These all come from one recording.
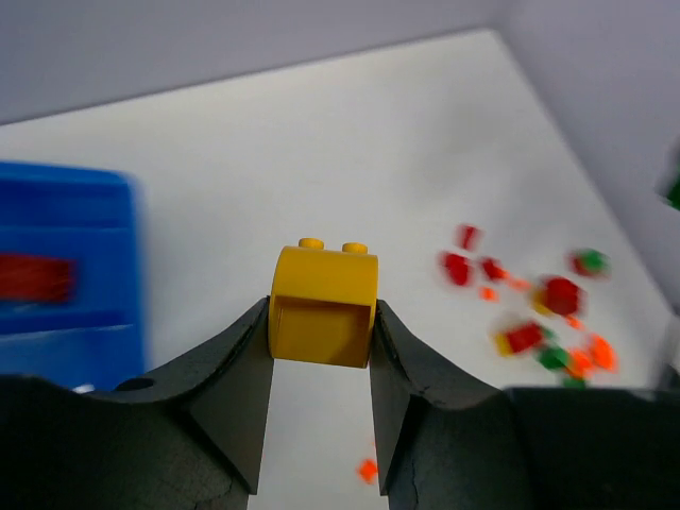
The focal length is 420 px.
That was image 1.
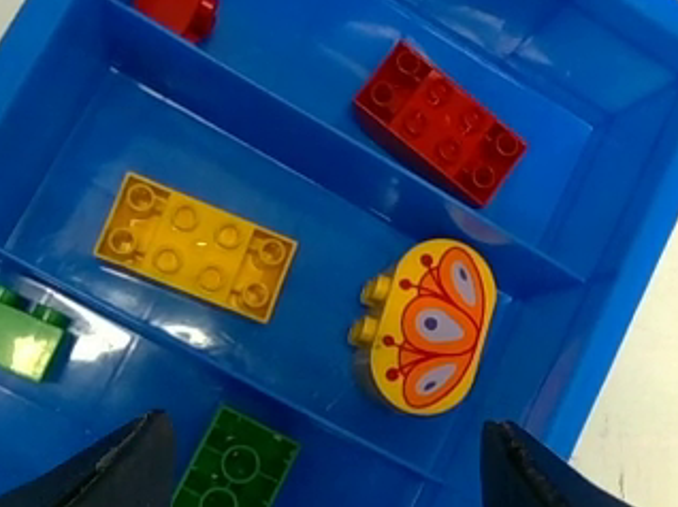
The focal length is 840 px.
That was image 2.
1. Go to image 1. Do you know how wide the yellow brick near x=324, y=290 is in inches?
Close to 1.3 inches.
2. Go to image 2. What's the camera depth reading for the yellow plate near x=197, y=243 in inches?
11.4 inches.
